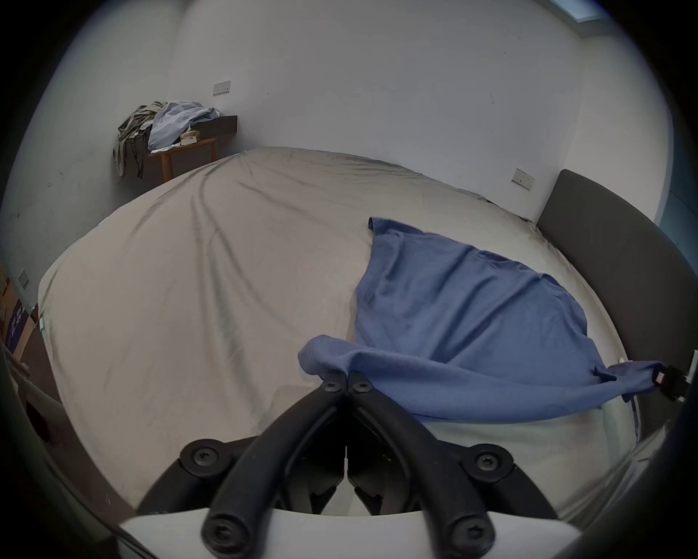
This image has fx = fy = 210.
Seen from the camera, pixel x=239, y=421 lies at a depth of 0.14 m.
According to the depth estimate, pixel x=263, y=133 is 1.10 m from the camera.
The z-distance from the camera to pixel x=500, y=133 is 0.80 m.
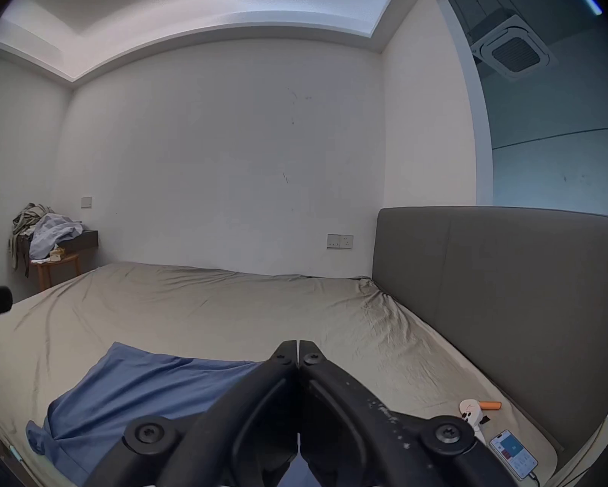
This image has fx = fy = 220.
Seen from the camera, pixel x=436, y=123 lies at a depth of 0.79 m.
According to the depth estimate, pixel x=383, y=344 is 0.67 m from the camera.
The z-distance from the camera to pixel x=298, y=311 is 0.90 m.
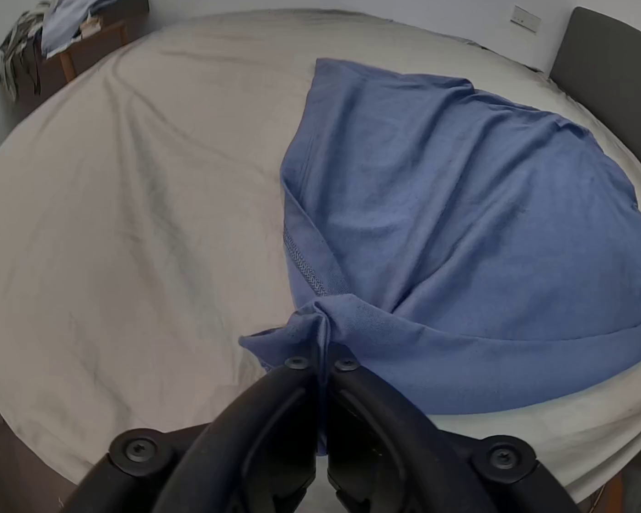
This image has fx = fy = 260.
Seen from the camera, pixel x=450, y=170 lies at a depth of 0.20 m.
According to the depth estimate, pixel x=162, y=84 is 0.30 m from the camera.
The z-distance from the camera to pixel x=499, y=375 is 0.13 m.
